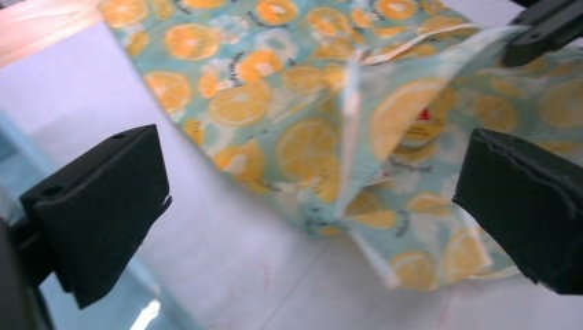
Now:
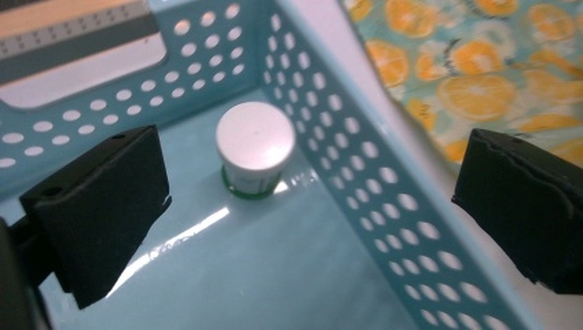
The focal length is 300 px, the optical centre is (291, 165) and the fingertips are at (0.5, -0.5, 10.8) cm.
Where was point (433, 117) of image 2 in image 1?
[203, 132]
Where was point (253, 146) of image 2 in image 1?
out of view
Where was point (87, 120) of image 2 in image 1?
out of view
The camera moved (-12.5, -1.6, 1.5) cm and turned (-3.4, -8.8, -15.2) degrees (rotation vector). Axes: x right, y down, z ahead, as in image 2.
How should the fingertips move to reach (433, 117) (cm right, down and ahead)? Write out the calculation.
Same point in image 1: (203, 132)
Lens distortion: small
Corrected for the turn = (203, 132) rotated by (3.4, 8.8, 15.2) degrees = (264, 100)
Parallax in x = 264 − 433 = -169 px
Pixels from centre = 264 − 291 = -27 px
Depth = (focal length × move right − pixels from centre × move ahead) ÷ parallax = (300 × (-12.5) − (-27) × 1.5) ÷ (-169) = (-3750 − (-40.5)) ÷ (-169) = -3709.5 ÷ (-169) = 21.9 cm
Right of the camera = (x − centre x) × depth ÷ focal length = (433 − 291) × 21.9 ÷ 300 = 10.4 cm
Down from the camera = (y − centre y) × depth ÷ focal length = (117 − 165) × 21.9 ÷ 300 = -3.5 cm
Offset = (right, down, depth) − fingertips = (10.4, -3.5, 21.9) − (0.5, -0.5, 10.8) = (9.9, -3.0, 11.1) cm
Would closing now pinch that exact spot? no
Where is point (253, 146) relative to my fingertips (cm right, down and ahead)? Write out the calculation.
Same point in image 1: out of view, so can't triangulate
Depth ≈ 15.2 cm
Right of the camera = (x − centre x) × depth ÷ focal length = (253 − 291) × 15.2 ÷ 300 = -1.9 cm
Down from the camera = (y − centre y) × depth ÷ focal length = (146 − 165) × 15.2 ÷ 300 = -1.0 cm
Offset = (right, down, depth) − fingertips = (-1.9, -1.0, 15.2) − (0.5, -0.5, 10.8) = (-2.4, -0.5, 4.4) cm
Would closing now pinch that exact spot? no
